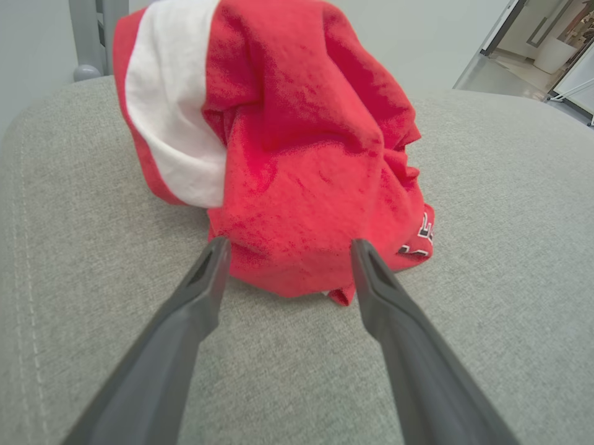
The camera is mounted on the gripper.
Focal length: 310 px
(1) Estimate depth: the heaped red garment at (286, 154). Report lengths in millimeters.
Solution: 123 mm.
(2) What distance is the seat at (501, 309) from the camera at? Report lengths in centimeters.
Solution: Maybe 18.2 cm.
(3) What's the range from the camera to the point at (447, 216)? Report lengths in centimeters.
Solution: Its depth is about 22.6 cm.
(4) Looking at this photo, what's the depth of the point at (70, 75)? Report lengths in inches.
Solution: Depth: 17.5 in.
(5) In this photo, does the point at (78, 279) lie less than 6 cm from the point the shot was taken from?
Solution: no
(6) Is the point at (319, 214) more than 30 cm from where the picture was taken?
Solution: no
